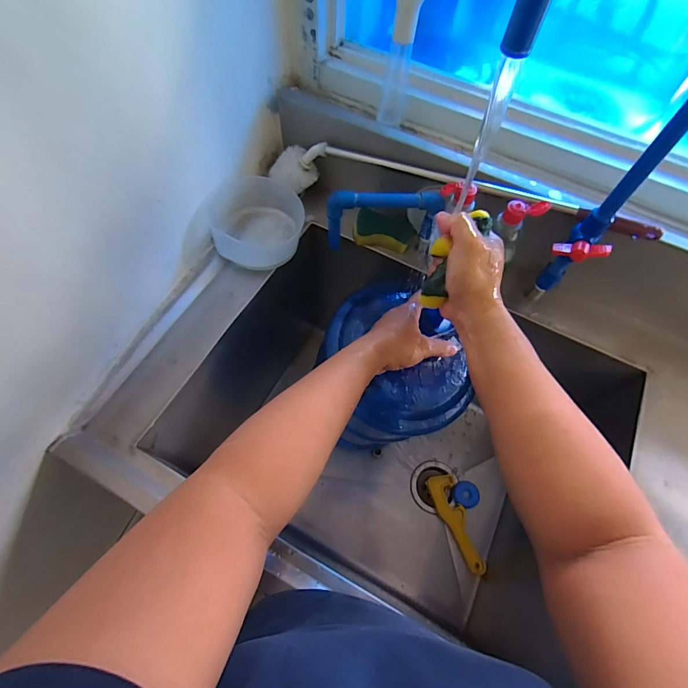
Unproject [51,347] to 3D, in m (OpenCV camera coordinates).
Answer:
(-0.343, 0.004, 0.437)

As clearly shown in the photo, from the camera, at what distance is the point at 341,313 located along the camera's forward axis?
583 millimetres

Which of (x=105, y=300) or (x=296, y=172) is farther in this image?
(x=296, y=172)

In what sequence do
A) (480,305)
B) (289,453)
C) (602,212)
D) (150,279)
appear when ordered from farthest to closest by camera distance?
1. (150,279)
2. (602,212)
3. (480,305)
4. (289,453)

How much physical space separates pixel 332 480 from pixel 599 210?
760mm

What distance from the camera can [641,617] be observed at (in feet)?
0.670

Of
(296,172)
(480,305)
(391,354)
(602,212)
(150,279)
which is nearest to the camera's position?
(480,305)

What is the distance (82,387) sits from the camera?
0.488 m

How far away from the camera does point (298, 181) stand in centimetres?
65.3

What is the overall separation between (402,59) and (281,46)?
22.1 cm

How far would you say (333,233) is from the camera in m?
0.619

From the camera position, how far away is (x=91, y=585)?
0.613 ft

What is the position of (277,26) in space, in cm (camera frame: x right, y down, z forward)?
(-10.4, -49.5, 57.9)

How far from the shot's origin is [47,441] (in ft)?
1.523

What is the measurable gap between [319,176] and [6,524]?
677 millimetres

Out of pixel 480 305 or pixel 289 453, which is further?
pixel 480 305

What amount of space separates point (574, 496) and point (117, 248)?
1.806 feet

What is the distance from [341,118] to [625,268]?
1.712ft

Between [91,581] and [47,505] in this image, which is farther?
[47,505]

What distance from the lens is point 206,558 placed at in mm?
206

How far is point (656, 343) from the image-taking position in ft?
1.934

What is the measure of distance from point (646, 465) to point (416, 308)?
39.8 centimetres

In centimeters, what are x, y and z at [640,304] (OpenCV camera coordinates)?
(48.1, -6.3, 60.3)
